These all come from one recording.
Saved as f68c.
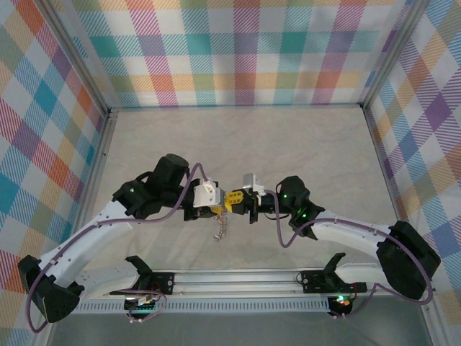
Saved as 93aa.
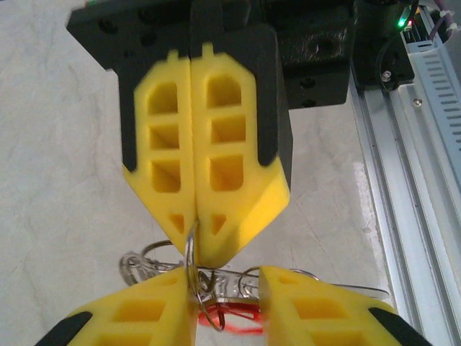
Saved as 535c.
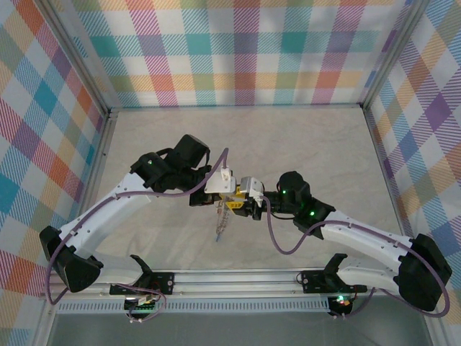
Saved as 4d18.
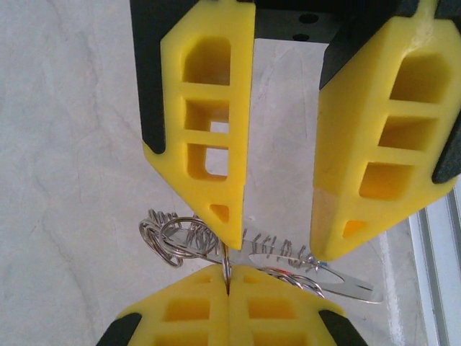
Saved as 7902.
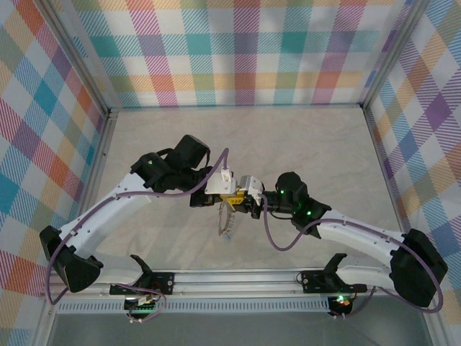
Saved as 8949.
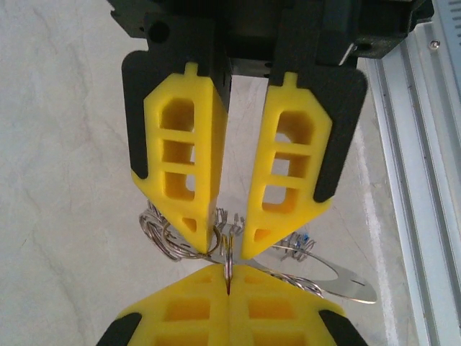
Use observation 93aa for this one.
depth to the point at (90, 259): 350 millimeters
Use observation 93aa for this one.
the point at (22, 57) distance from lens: 546 millimeters
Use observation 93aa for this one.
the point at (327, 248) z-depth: 304 millimeters
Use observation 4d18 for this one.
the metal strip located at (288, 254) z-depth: 307 millimeters
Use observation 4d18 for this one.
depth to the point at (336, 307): 65 millimeters
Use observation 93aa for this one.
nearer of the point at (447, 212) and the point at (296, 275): the point at (296, 275)
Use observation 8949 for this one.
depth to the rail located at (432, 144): 307 millimeters
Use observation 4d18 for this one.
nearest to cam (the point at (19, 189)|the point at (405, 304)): the point at (405, 304)
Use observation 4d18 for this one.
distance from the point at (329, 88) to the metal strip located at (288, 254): 248 millimeters
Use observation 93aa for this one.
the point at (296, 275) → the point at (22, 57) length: 676 millimeters
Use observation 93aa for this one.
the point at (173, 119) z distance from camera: 84 millimeters
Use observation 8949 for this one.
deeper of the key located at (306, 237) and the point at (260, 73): the key located at (306, 237)
